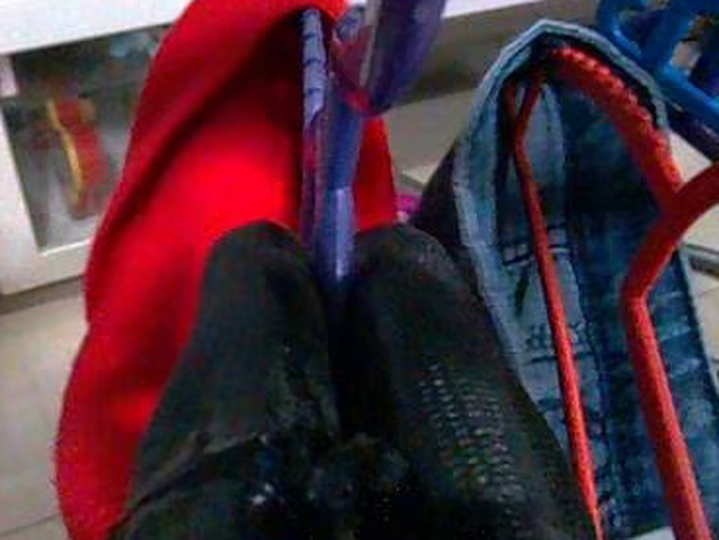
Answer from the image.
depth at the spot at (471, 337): 72 millimetres
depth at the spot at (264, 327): 69 millimetres
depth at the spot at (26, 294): 991 millimetres
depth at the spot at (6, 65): 766 millimetres
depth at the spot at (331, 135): 82 millimetres
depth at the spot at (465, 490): 61 millimetres
